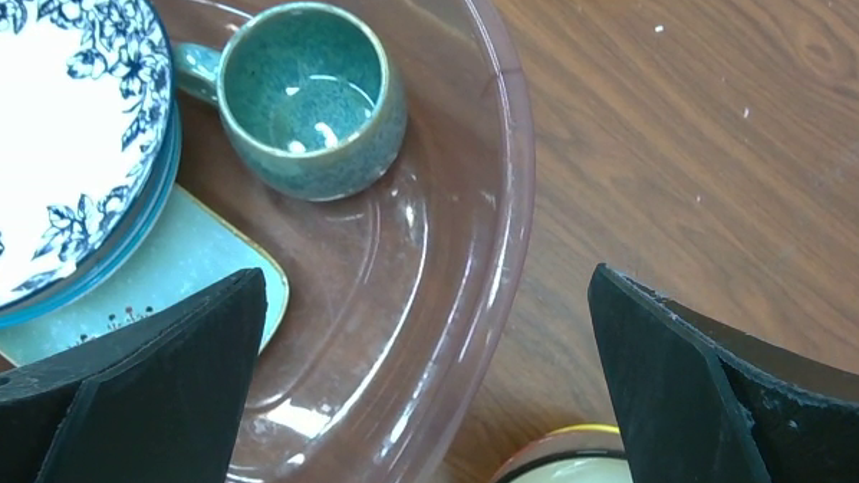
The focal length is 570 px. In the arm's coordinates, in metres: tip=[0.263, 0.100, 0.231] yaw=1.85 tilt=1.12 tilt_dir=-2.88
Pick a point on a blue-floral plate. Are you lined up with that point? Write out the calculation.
Blue-floral plate: at (66, 66)
Where the gripper would land if it went straight down: (420, 321)
Gap right in the picture ≈ -0.205 m
Gap up in the picture ≈ 0.140 m
Picture right, in the arm's axes = (cos(yaw), sin(yaw)) = (cos(1.85), sin(1.85)) = (-0.276, 0.961)
Picture up, in the arm's axes = (-sin(yaw), cos(yaw)) = (-0.961, -0.276)
Move = gap right × picture right + gap up × picture up = -0.205 × (-0.276, 0.961) + 0.140 × (-0.961, -0.276) = (-0.078, -0.236) m
New position = tip + move = (0.263, 0.100) + (-0.078, -0.236) = (0.185, -0.136) m
Distance to move = √((-0.078)² + (-0.236)²) = 0.249 m
Lined up (within 0.02 m)? 0.249 ≥ 0.02, so no
